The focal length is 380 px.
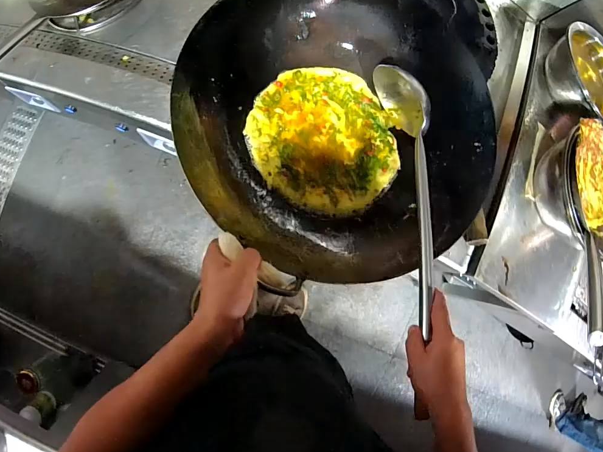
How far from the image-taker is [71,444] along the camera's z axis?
0.928ft

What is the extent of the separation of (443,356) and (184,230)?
3.749 feet

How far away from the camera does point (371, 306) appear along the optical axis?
1.489 meters

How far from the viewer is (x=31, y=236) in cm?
125.2

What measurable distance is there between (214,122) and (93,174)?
1043mm

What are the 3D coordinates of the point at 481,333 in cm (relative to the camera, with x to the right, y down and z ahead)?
(85.8, 47.5, 158.1)

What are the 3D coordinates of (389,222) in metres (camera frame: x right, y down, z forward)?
(0.141, -0.009, 0.598)

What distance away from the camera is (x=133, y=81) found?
0.612m

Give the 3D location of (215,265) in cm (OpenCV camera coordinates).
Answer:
(-9.6, 4.3, 41.4)

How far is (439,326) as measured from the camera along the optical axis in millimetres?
413

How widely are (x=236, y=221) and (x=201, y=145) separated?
0.117 metres

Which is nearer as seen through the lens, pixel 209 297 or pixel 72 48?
pixel 209 297

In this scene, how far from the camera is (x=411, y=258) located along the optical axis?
20.74 inches

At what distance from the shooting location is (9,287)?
1211 mm

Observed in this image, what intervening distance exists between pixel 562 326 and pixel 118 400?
3.239 feet

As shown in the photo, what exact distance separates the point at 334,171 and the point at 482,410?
168.9 centimetres

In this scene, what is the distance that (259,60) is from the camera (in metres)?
0.556

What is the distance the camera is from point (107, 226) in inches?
52.85

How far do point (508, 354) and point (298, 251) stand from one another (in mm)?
1706
